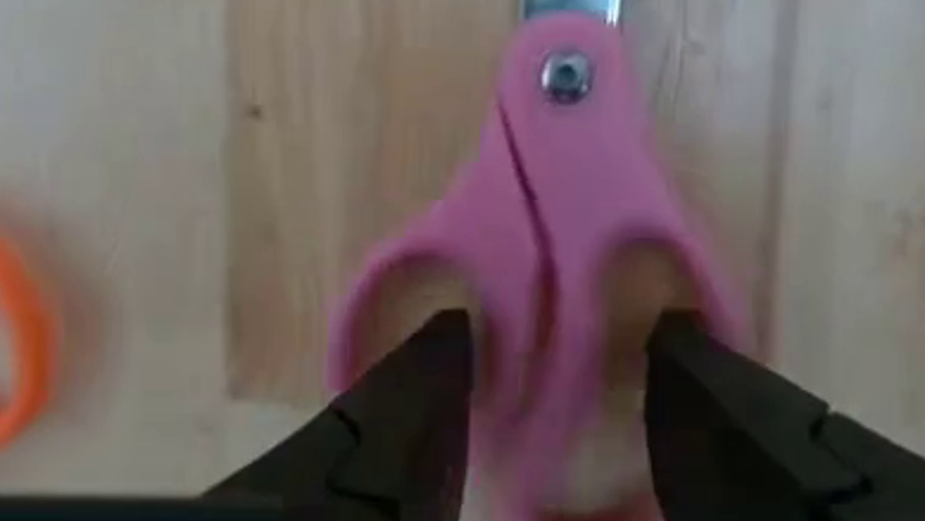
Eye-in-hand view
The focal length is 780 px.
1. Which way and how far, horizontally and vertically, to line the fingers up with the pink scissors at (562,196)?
0.0 cm to the right, then 2.1 cm up
